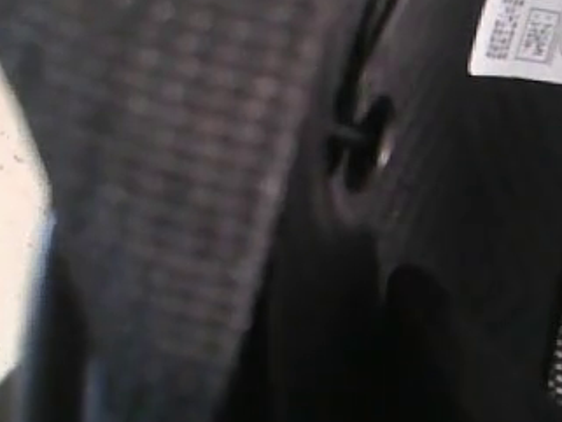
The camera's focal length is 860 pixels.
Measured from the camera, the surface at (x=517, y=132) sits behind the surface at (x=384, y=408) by 5 cm.
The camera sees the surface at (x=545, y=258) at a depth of 17 cm.
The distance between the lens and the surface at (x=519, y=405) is 9 cm.
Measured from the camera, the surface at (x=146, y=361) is 8 cm away.
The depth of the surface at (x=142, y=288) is 8 cm.
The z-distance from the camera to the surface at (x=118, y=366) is 8 cm.
